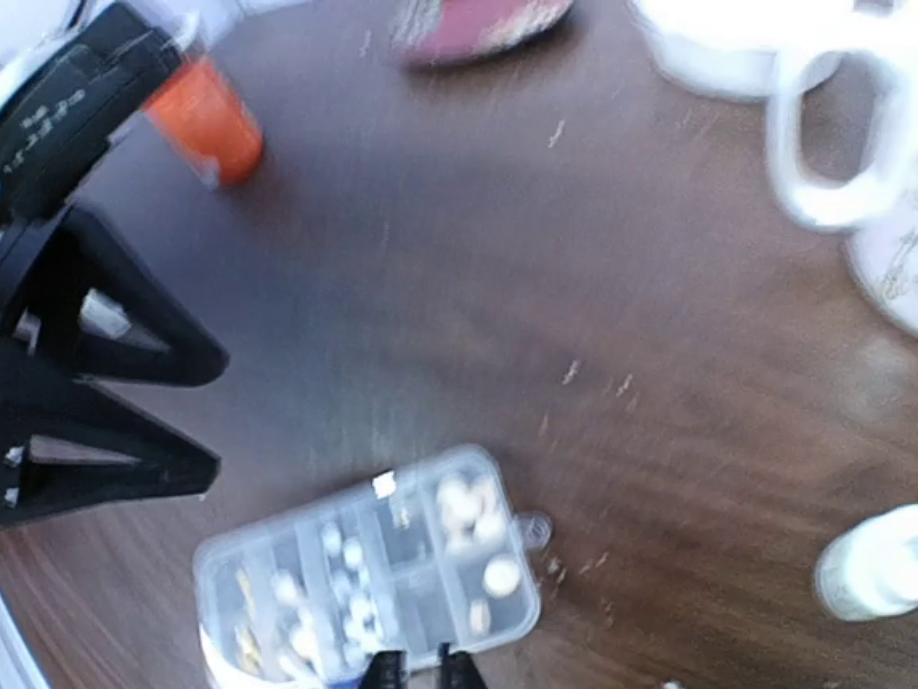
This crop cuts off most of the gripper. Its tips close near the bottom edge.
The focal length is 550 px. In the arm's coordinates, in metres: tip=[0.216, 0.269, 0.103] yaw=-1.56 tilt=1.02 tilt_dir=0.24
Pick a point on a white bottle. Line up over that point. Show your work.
White bottle: at (865, 570)
Going straight down, the gripper lands at: (517, 676)
Offset right in the picture: about 0.108 m
Offset up in the picture: about 0.009 m
Picture right, in the arm's axes = (cos(yaw), sin(yaw)) = (cos(-1.56), sin(-1.56)) = (0.011, -1.000)
Picture up, in the arm's axes = (-sin(yaw), cos(yaw)) = (1.000, 0.011)
Move = offset right * picture right + offset up * picture up = 0.108 * (0.011, -1.000) + 0.009 * (1.000, 0.011) = (0.010, -0.108) m
Goal = tip + move = (0.216, 0.269) + (0.010, -0.108) = (0.226, 0.161) m
Length of the move = sqrt(0.010^2 + (-0.108)^2) = 0.108 m
Lined up already (within 0.02 m)? 0.108 >= 0.02, so no
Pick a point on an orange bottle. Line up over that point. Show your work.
Orange bottle: at (199, 111)
Going straight down, the gripper lands at: (517, 676)
Offset right in the picture: about -0.165 m
Offset up in the picture: about 0.337 m
Picture right, in the arm's axes = (cos(yaw), sin(yaw)) = (cos(-1.56), sin(-1.56)) = (0.011, -1.000)
Picture up, in the arm's axes = (-sin(yaw), cos(yaw)) = (1.000, 0.011)
Move = offset right * picture right + offset up * picture up = -0.165 * (0.011, -1.000) + 0.337 * (1.000, 0.011) = (0.335, 0.169) m
Goal = tip + move = (0.216, 0.269) + (0.335, 0.169) = (0.551, 0.438) m
Length of the move = sqrt(0.335^2 + 0.169^2) = 0.375 m
Lined up already (within 0.02 m)? 0.375 >= 0.02, so no
